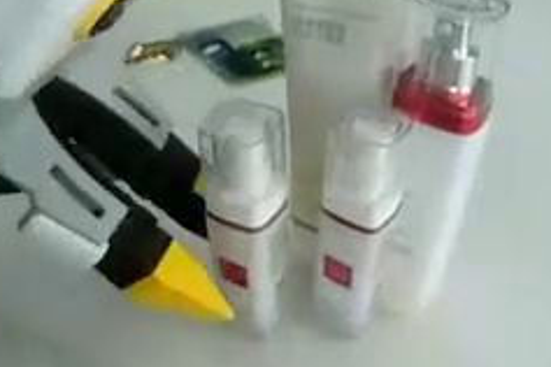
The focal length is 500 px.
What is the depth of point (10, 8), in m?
0.123
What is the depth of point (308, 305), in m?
0.264
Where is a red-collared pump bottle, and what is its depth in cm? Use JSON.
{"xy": [442, 94], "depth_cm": 16.8}
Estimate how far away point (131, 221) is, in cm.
18.7
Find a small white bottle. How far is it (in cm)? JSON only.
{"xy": [240, 140], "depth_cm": 17.1}
